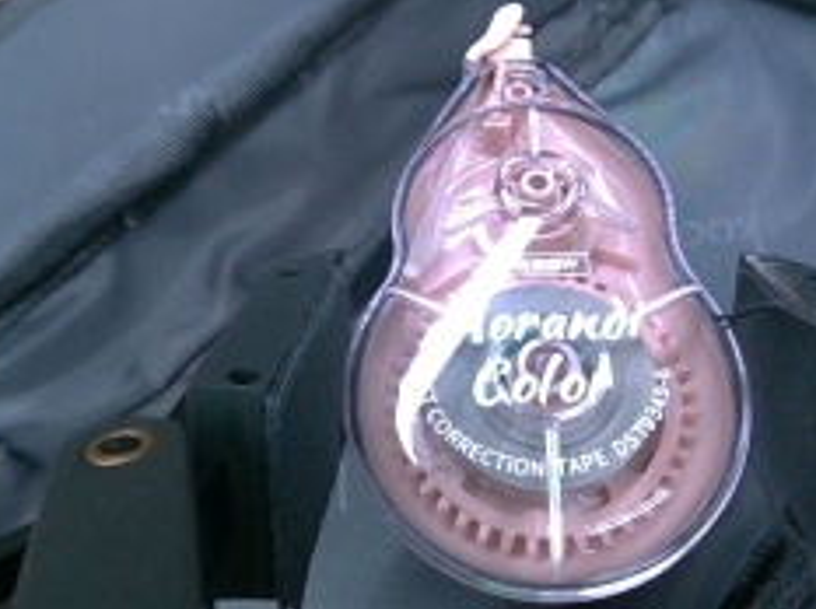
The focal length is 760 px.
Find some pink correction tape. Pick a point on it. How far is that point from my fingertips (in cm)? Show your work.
Where the fingertips would meet: at (545, 324), depth: about 11.4 cm
Pink correction tape: at (548, 414), depth: about 7.8 cm
Forward = object depth - fingertip depth = 7.8 - 11.4 = -3.6 cm
Right of the fingertips: about -0.3 cm
Down from the fingertips: about 0.7 cm
Straight-line distance = sqrt(forward^2 + right^2 + down^2) = sqrt((-3.6)^2 + (-0.3)^2 + 0.7^2) = 3.7 cm
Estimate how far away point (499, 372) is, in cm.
7.9
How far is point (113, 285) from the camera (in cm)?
13.4
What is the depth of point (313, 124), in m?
0.149
